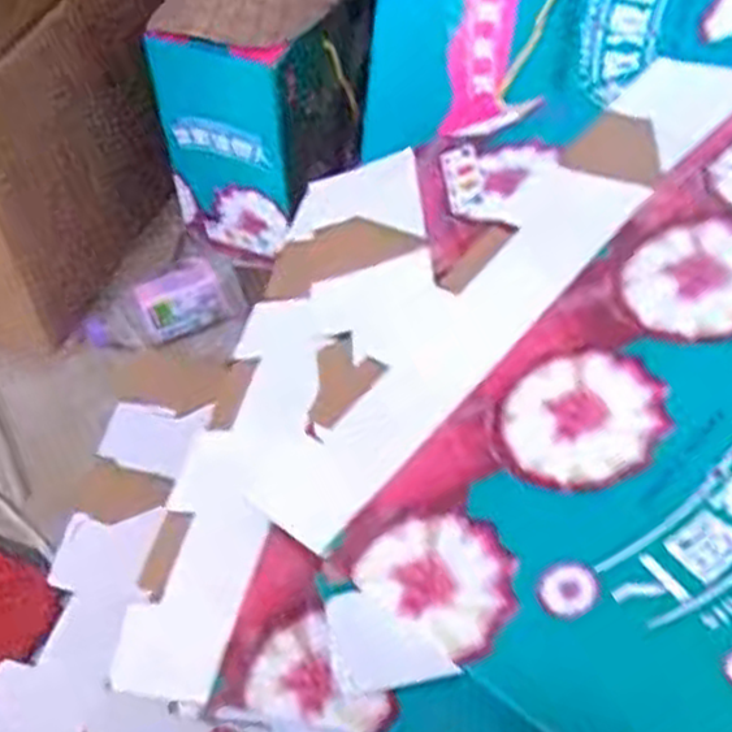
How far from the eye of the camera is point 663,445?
541mm

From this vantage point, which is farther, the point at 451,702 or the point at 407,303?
the point at 407,303

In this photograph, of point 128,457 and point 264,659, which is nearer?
point 264,659

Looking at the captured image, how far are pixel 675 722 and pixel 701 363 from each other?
0.20m

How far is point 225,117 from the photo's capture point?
3.201 feet

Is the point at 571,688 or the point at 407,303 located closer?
the point at 571,688

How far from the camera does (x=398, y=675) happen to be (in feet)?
1.71

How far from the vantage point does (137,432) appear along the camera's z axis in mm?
934

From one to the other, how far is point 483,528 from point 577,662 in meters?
0.09

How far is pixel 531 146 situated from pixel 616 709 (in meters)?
0.45

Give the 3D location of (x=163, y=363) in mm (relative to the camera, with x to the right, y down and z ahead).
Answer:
(-211, -3, 996)

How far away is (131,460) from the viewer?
0.91 metres

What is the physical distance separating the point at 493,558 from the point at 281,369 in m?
0.25

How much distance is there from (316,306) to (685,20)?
396mm

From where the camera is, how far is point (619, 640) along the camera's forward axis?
1.587 feet

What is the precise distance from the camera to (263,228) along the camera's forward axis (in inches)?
41.77

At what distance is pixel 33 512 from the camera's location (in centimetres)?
88.8

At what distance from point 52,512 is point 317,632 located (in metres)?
0.41

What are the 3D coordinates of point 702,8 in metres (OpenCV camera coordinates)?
(0.273, -0.292, 0.828)

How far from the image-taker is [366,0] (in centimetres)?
94.7

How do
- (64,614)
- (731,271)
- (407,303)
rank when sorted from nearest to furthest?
1. (731,271)
2. (407,303)
3. (64,614)

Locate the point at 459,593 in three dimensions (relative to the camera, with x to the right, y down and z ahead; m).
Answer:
(0.050, 0.122, 0.523)

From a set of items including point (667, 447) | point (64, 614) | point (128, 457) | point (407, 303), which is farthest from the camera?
point (128, 457)
